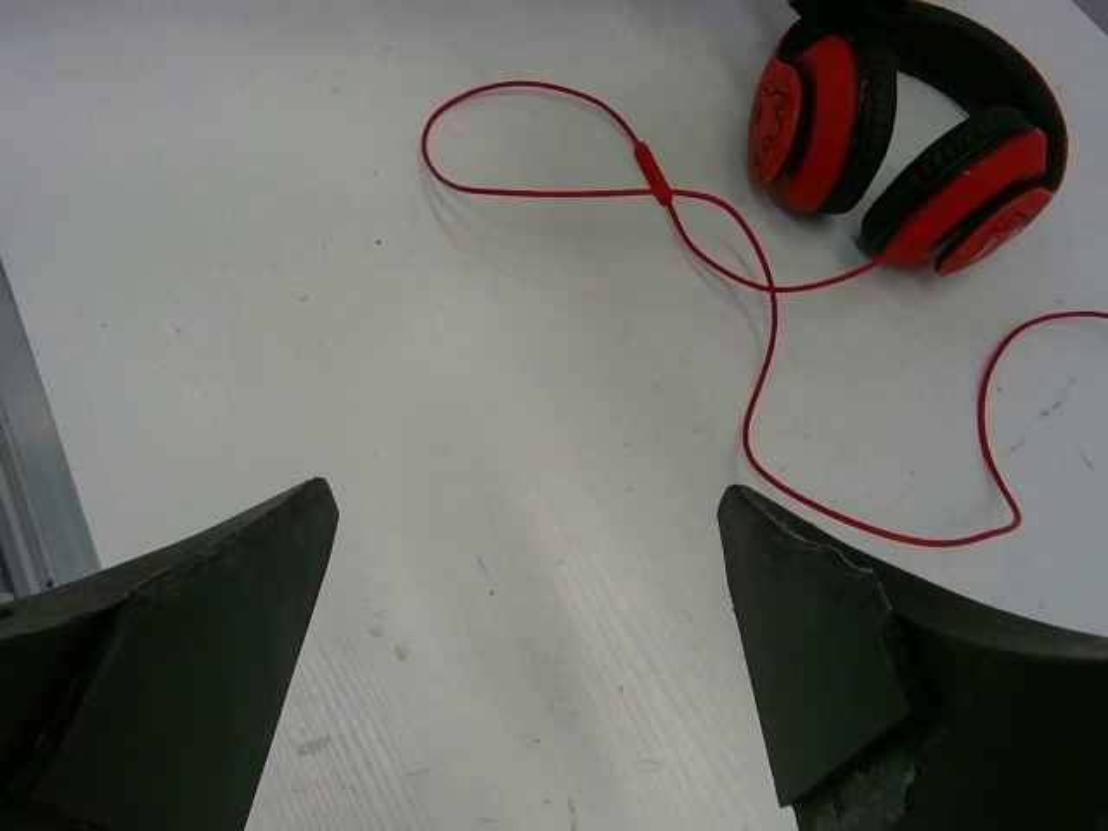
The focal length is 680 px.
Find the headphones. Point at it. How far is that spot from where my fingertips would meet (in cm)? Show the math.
Where the fingertips would meet: at (525, 501), depth ≈ 14.9 cm
Headphones: at (975, 189), depth ≈ 32.0 cm
Forward = object depth - fingertip depth = 32.0 - 14.9 = 17.1 cm
Right of the fingertips ≈ 20.7 cm
Down from the fingertips ≈ -12.9 cm
Straight-line distance = sqrt(forward^2 + right^2 + down^2) = sqrt(17.1^2 + 20.7^2 + (-12.9)^2) = 29.8 cm
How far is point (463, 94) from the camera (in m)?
0.411
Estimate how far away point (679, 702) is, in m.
0.303
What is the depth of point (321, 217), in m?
0.378
